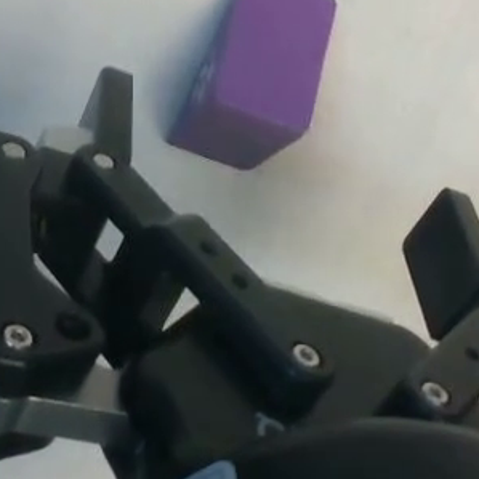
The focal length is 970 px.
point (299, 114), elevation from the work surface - 0.030 meters
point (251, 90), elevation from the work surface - 0.027 meters
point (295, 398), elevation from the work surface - 0.169 meters
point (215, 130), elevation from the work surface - 0.018 meters
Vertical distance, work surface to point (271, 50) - 0.019 meters
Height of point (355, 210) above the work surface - 0.000 meters
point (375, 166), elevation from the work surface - 0.000 meters
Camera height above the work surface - 0.273 meters
